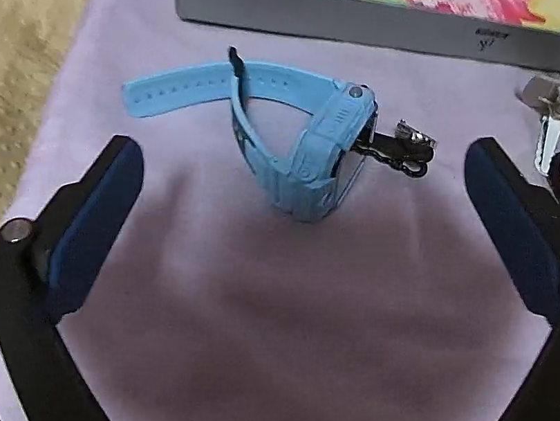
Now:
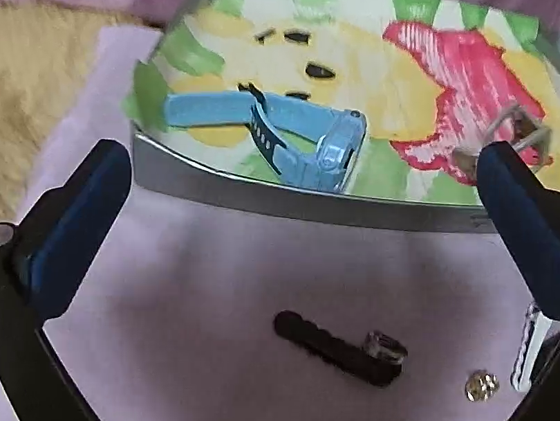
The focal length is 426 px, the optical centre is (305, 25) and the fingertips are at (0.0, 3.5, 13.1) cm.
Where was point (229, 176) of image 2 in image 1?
out of view
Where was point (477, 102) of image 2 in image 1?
out of view
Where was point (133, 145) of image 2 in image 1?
out of view
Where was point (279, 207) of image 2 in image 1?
[314, 22]
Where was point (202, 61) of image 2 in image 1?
out of view
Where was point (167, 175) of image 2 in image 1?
out of view
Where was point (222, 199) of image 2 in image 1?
[260, 15]
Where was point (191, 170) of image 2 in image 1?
out of view
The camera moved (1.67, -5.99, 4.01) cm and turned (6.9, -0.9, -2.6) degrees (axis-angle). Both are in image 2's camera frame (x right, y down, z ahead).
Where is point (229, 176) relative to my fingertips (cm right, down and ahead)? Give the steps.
Match in image 1: out of view, so can't triangulate
Depth by eye ≈ 17.8 cm
Right of the camera ≈ -3.3 cm
Down from the camera ≈ 6.7 cm
Offset = (right, down, depth) − fingertips = (-3.3, 6.7, 17.8) − (0.0, 3.5, 13.1) = (-3.3, 3.2, 4.7) cm
Would closing now pinch that exact spot? no
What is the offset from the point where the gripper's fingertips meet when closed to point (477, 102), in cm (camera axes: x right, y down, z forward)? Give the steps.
Match in image 1: out of view, so can't triangulate
Depth by eye ≈ 33.3 cm
Right of the camera ≈ 14.4 cm
Down from the camera ≈ 6.5 cm
Offset = (right, down, depth) − fingertips = (14.4, 6.5, 33.3) − (0.0, 3.5, 13.1) = (14.4, 3.0, 20.2) cm
Would closing now pinch that exact spot? no
